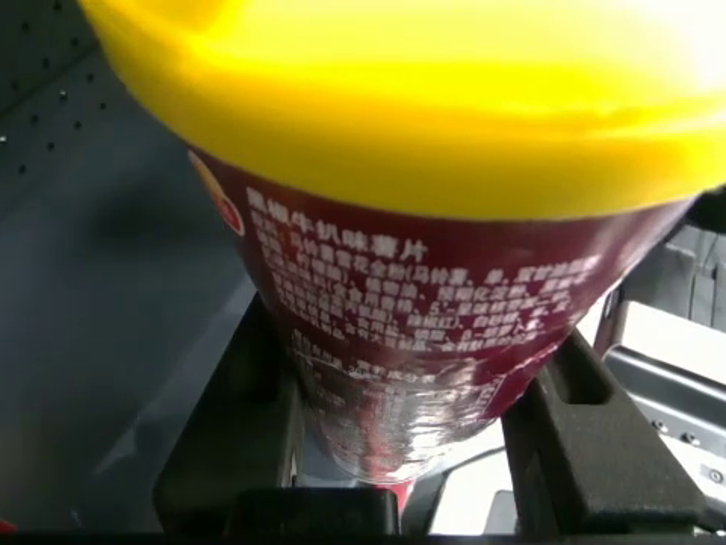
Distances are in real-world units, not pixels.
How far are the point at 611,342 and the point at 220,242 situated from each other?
35.7 centimetres

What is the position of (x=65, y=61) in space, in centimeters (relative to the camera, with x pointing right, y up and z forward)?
(-19.7, 14.0, 32.5)

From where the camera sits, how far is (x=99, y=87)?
356 mm

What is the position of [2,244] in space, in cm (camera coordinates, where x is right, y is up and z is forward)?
(-23.0, 1.8, 30.9)

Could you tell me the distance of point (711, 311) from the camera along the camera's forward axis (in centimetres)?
47.0

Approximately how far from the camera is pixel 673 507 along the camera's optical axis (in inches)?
2.56

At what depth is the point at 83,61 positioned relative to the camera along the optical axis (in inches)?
13.26

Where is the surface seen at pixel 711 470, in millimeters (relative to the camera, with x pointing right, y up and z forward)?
(283, -160, 401)

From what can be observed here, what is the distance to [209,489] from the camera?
66 millimetres

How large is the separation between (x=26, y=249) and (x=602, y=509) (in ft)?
1.13

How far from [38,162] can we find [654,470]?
0.39 meters

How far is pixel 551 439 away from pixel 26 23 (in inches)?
14.20

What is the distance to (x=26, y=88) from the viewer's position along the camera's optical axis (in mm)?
309

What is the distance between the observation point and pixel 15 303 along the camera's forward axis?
0.29 meters

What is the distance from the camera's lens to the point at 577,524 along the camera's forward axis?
0.07 metres

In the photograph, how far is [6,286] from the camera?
0.29 metres
